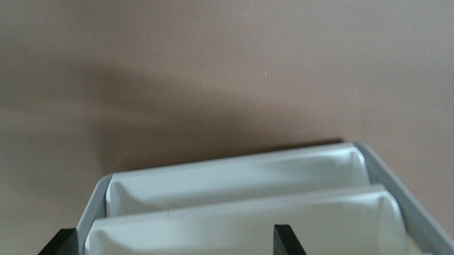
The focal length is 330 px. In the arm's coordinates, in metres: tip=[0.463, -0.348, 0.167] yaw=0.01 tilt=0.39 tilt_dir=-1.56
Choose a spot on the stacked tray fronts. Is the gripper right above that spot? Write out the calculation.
Stacked tray fronts: pixel (239, 228)
Going straight down, the gripper lands at: (187, 90)
Gap right in the image ≈ 0.044 m
Gap up in the image ≈ -0.090 m
Image right, in the arm's axes = (cos(yaw), sin(yaw)) = (cos(0.01), sin(0.01)) = (1.000, 0.010)
Image up, in the arm's axes = (-sin(yaw), cos(yaw)) = (-0.010, 1.000)
Move = gap right * image right + gap up * image up = 0.044 * (1.000, 0.010) + (-0.090) * (-0.010, 1.000) = (0.045, -0.090) m
New position = tip + move = (0.463, -0.348) + (0.045, -0.090) = (0.508, -0.438) m
Length of the move = sqrt(0.045^2 + (-0.090)^2) = 0.101 m
Lined up (within 0.02 m)? 0.101 >= 0.02, so no
